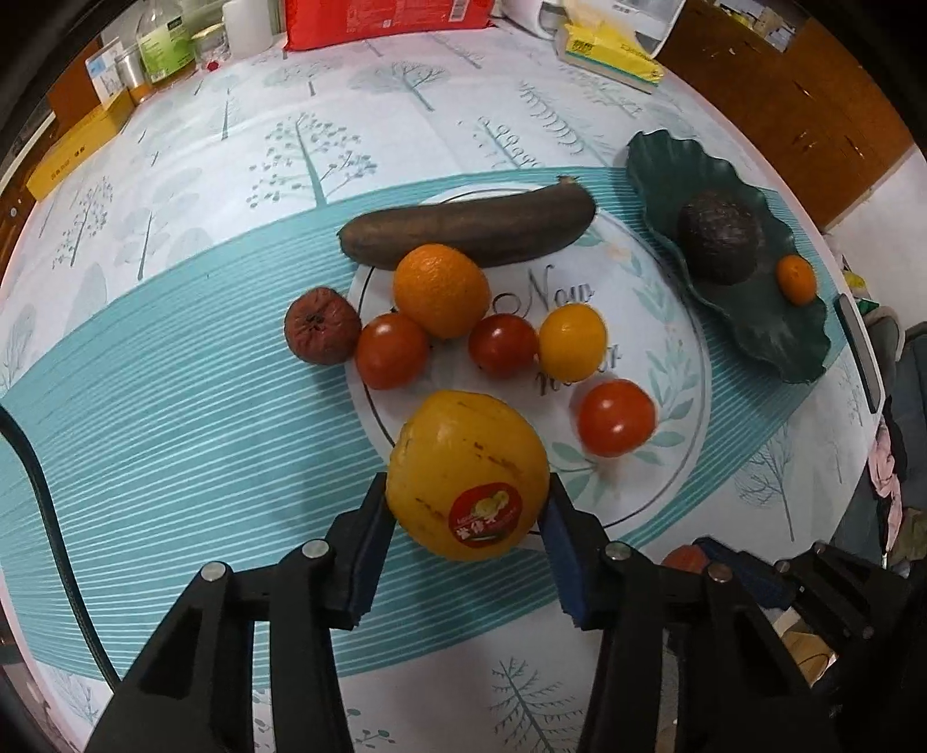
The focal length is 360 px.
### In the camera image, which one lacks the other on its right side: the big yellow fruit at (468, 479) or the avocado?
The avocado.

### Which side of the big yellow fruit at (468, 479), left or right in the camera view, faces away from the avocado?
Left.

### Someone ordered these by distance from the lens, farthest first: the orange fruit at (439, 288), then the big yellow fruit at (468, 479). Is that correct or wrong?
Correct.

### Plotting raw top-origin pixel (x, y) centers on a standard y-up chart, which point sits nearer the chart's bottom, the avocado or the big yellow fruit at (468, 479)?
The avocado.

